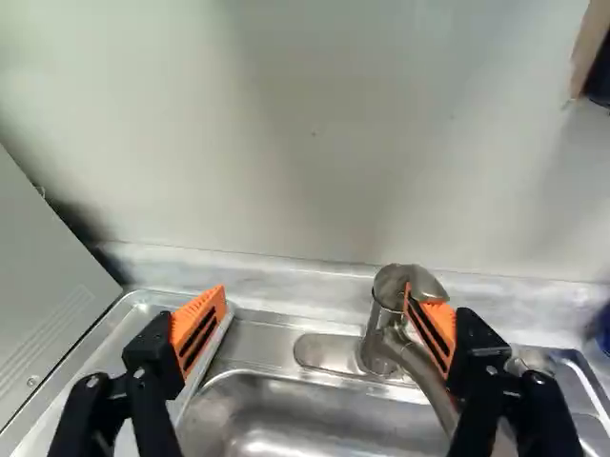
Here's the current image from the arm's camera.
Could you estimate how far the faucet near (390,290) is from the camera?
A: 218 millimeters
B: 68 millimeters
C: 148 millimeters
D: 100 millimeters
A
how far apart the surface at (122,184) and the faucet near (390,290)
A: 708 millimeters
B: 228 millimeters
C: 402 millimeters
C
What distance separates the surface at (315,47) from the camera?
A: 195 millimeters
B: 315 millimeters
A
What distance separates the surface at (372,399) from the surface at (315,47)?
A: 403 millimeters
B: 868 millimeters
A
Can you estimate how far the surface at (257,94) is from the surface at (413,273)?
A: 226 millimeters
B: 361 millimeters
A
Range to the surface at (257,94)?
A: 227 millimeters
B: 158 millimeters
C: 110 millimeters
A
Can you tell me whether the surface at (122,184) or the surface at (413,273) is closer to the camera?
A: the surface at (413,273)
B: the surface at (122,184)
A
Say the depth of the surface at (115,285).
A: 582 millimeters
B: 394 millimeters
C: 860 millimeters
B
